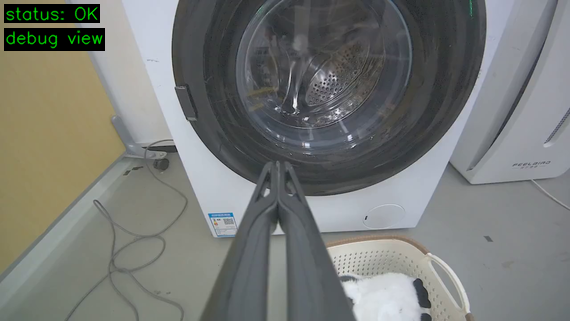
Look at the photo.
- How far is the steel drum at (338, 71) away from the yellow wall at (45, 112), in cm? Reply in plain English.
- The distance is about 91.9 cm.
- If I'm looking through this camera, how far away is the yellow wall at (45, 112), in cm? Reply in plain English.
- It's 67.2 cm away.
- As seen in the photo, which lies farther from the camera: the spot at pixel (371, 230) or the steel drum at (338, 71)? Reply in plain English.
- Farther: the spot at pixel (371, 230)
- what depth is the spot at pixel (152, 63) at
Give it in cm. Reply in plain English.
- That's 36.5 cm.
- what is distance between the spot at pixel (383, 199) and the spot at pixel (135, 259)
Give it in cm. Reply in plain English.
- Roughly 74.9 cm in a straight line.
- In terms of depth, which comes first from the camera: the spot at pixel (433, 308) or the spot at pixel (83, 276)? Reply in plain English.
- The nearer one is the spot at pixel (433, 308).
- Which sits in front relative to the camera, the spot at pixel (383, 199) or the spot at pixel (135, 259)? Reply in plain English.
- The spot at pixel (383, 199), I think.
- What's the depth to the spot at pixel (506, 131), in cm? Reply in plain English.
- Close to 62.9 cm.
